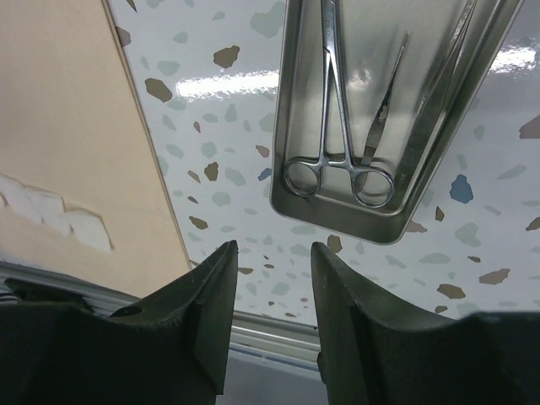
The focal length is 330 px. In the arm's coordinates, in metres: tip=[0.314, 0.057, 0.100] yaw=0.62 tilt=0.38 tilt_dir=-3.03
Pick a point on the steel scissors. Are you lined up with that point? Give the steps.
Steel scissors: pixel (359, 172)
Spot straight below the gripper: (320, 152)
Error right in the picture ≈ 0.026 m
Error up in the picture ≈ -0.009 m
Picture right, in the arm's axes = (cos(yaw), sin(yaw)) = (cos(0.62), sin(0.62)) = (0.814, 0.581)
Picture up, in the arm's axes = (-sin(yaw), cos(yaw)) = (-0.581, 0.814)
Move = error right × picture right + error up × picture up = 0.026 × (0.814, 0.581) + (-0.009) × (-0.581, 0.814) = (0.026, 0.008) m
Goal = tip + move = (0.314, 0.057) + (0.026, 0.008) = (0.340, 0.065) m
Length of the move = √(0.026² + 0.008²) = 0.027 m
Lined up (within 0.02 m)? 0.027 ≥ 0.02, so no
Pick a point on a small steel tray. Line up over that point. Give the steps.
Small steel tray: pixel (374, 24)
Spot straight below the gripper: (320, 152)
Error right in the picture ≈ 0.020 m
Error up in the picture ≈ 0.075 m
Picture right, in the arm's axes = (cos(yaw), sin(yaw)) = (cos(0.62), sin(0.62)) = (0.814, 0.581)
Picture up, in the arm's axes = (-sin(yaw), cos(yaw)) = (-0.581, 0.814)
Move = error right × picture right + error up × picture up = 0.020 × (0.814, 0.581) + 0.075 × (-0.581, 0.814) = (-0.027, 0.073) m
Goal = tip + move = (0.314, 0.057) + (-0.027, 0.073) = (0.287, 0.130) m
Length of the move = √((-0.027)² + 0.073²) = 0.078 m
Lined up already (within 0.02 m)? 0.078 ≥ 0.02, so no
